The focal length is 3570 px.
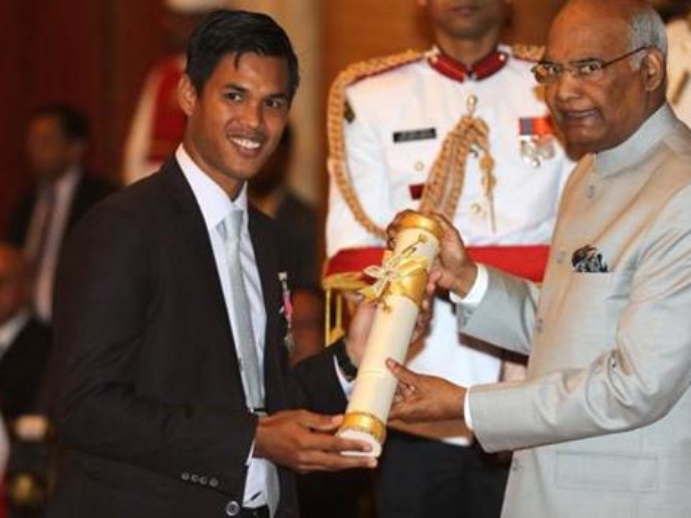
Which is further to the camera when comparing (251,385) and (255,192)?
(255,192)

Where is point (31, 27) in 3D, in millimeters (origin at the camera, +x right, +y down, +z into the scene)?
(-1572, -1162, 17873)

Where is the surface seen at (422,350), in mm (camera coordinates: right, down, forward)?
(196, 233, 9075)

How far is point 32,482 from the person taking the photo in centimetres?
1211

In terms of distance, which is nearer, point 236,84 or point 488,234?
point 236,84

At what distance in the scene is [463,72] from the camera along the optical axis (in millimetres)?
9223

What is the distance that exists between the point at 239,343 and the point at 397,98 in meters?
2.08

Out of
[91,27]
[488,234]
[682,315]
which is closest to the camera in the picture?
[682,315]

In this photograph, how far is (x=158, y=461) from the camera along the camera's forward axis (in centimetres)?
699

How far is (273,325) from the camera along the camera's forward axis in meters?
7.60

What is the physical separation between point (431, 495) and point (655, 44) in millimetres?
1918

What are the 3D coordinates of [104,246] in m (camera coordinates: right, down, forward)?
(-0.47, -0.02, 7.02)

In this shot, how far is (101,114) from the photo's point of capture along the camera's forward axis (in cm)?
1753

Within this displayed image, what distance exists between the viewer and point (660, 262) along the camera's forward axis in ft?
23.0

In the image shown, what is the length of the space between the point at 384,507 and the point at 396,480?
0.10 m

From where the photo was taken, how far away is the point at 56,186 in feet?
49.5

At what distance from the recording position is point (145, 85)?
17.1 m

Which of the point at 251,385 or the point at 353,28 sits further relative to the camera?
the point at 353,28

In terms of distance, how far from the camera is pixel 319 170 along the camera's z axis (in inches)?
599

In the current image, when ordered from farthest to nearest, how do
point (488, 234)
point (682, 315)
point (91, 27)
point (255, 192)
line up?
point (91, 27) → point (255, 192) → point (488, 234) → point (682, 315)

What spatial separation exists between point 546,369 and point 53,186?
7988 millimetres

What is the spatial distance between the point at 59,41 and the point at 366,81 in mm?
8479

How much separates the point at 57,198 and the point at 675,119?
7.80 meters
